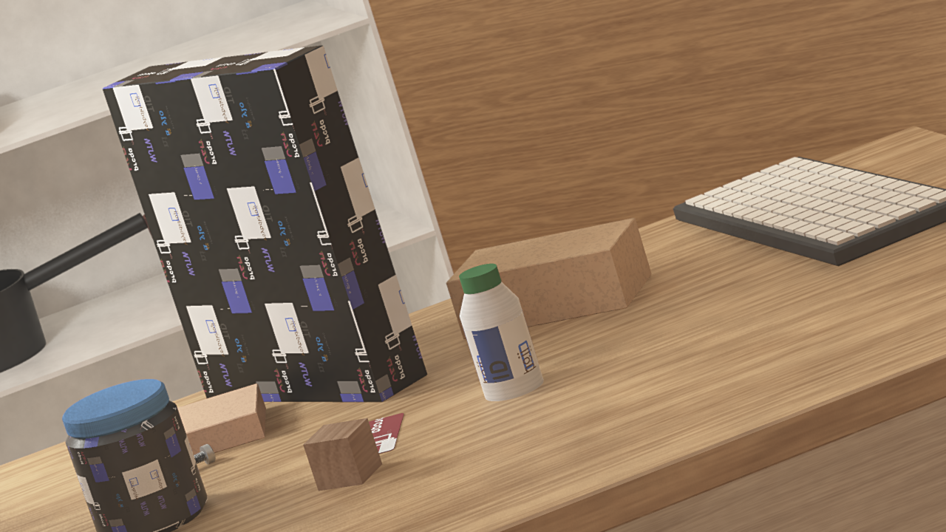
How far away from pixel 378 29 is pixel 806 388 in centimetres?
350.1

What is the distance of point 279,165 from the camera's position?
237.7cm

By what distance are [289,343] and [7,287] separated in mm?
1539

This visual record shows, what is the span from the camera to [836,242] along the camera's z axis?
7.870ft

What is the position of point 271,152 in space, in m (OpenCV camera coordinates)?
(-0.157, -0.088, 2.378)

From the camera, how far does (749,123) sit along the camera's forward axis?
5.308m

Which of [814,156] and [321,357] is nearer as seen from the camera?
[321,357]

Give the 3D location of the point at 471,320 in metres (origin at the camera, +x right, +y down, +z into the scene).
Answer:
(-0.001, 0.041, 2.303)

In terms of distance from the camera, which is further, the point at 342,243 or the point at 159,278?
the point at 159,278

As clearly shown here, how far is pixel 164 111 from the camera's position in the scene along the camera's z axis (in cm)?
244.7

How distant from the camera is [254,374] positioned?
2501 mm

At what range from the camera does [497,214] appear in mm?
5602

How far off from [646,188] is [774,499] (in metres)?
1.294

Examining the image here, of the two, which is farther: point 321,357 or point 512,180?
point 512,180

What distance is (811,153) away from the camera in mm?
5277

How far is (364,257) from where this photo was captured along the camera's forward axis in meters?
2.397

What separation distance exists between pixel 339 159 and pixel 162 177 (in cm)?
18.0
